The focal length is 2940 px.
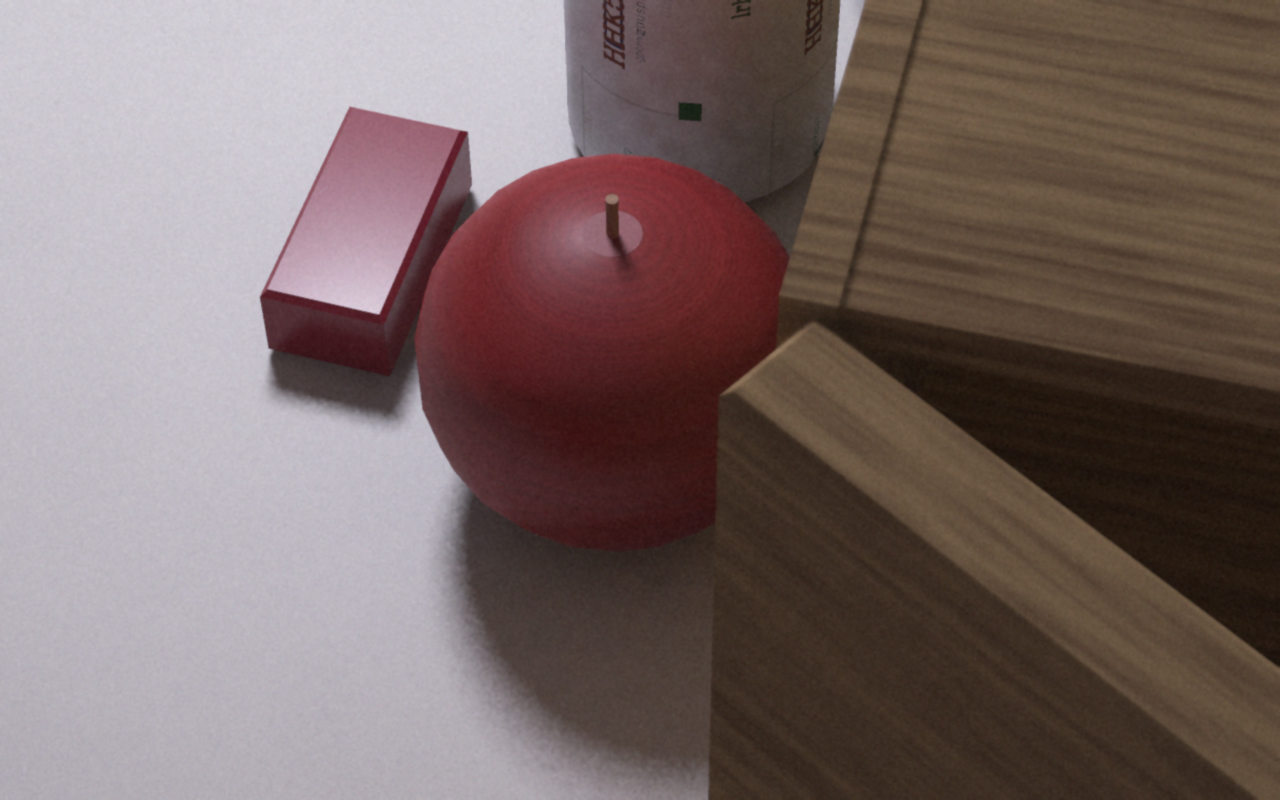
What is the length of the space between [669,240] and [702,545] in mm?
78

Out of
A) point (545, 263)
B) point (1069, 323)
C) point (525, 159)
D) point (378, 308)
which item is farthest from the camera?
point (525, 159)

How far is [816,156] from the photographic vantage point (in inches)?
26.63

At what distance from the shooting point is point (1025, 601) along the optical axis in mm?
278

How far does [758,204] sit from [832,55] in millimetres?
40

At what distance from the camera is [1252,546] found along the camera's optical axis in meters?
0.447

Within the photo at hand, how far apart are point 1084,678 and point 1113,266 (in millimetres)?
50

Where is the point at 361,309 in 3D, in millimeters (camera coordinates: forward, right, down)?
(631, -60, -19)

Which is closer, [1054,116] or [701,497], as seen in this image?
[1054,116]

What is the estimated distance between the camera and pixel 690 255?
0.572 meters

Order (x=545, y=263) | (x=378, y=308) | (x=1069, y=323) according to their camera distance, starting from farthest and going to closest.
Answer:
(x=378, y=308), (x=545, y=263), (x=1069, y=323)

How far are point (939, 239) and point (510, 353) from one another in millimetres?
269

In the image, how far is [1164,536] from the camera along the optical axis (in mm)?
448

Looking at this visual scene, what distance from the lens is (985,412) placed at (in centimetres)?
46.2

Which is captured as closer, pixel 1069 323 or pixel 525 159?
pixel 1069 323

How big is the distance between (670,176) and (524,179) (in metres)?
0.030

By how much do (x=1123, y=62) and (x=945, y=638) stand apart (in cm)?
7.2

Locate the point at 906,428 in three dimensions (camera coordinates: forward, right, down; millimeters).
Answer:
(291, 26, 3)

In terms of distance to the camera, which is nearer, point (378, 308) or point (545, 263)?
point (545, 263)

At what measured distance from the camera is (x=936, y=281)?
0.991ft

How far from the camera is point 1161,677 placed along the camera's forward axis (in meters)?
0.273

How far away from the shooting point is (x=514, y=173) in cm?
68.2

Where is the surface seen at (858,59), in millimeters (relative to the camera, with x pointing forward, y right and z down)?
(320, 24, -37)
